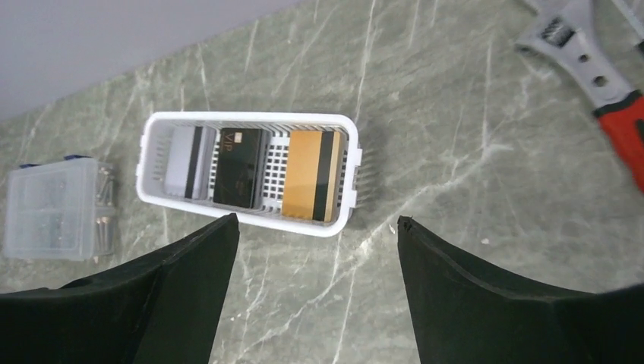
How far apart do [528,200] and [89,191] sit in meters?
0.511

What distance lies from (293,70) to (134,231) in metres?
0.308

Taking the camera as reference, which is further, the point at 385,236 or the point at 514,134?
the point at 385,236

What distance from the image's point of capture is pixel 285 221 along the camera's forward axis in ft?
0.985

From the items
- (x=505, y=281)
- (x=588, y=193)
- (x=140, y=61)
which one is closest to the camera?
(x=505, y=281)

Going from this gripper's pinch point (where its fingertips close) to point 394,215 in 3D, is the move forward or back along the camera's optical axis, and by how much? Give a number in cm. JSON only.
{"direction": "forward", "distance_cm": 15.0}

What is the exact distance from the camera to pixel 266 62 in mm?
377

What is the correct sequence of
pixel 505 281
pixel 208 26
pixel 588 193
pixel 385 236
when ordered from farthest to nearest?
pixel 208 26 → pixel 385 236 → pixel 588 193 → pixel 505 281

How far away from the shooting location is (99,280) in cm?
7.5

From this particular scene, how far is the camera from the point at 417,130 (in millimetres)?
298

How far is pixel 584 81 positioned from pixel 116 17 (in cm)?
46.3

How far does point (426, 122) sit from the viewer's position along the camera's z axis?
295mm

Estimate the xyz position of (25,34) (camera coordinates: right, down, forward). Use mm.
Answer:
(-361, -174, 390)

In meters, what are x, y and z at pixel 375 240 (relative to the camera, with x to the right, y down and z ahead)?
(0.044, 0.056, 0.305)

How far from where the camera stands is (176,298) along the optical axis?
0.296ft

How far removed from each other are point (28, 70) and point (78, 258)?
0.918 feet

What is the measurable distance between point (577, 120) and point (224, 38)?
38.0 centimetres

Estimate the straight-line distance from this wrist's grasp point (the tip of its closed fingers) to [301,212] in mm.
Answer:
173

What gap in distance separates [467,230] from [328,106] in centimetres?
17.7

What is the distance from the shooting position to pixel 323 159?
0.317 meters

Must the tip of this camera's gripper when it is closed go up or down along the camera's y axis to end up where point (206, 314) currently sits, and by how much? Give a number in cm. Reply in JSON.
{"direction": "down", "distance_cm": 2.7}

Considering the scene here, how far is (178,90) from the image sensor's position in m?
0.434

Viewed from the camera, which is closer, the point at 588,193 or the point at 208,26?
the point at 588,193

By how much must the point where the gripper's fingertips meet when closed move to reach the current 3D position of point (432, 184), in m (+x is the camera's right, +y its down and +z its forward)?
(0.097, -0.015, 0.139)

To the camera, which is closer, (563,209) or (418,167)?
(563,209)

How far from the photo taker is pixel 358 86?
32.6 cm

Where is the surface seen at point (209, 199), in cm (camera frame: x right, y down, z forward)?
(-13.7, 2.3, 38.3)
